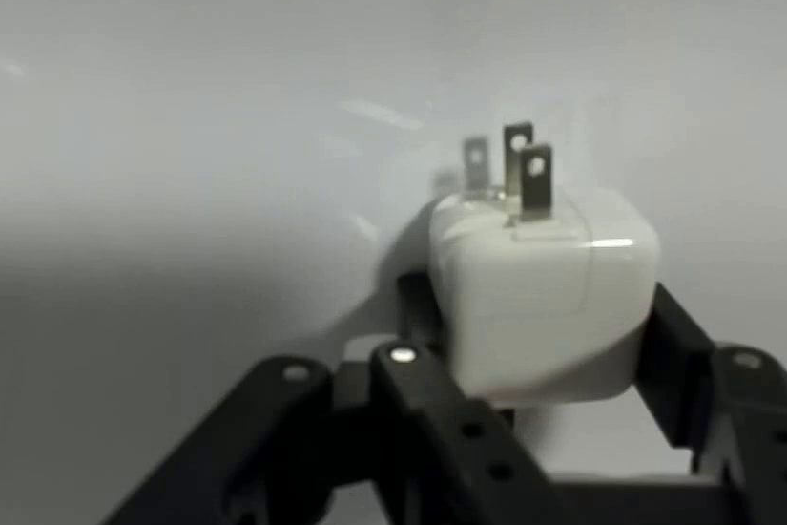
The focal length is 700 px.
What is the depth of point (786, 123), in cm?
19.6
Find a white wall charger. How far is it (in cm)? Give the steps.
Pixel: (544, 251)
Edge pixels: (544, 144), (544, 404)
Apparent span = 404 - 144 = 260 px
Physical span ~ 5.7 cm
Depth = focal length * physical span / apparent span = 700 * 5.7 / 260 = 15.3 cm
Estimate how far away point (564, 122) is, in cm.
17.2
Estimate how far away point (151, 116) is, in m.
0.140
